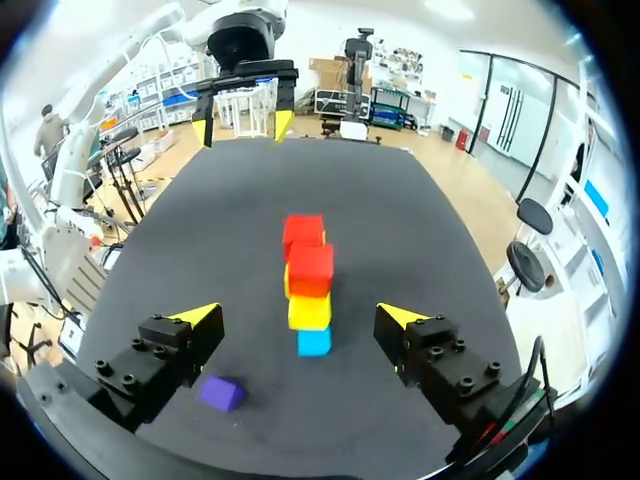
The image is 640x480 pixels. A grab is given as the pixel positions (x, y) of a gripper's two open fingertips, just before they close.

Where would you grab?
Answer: [[272, 275], [340, 274]]

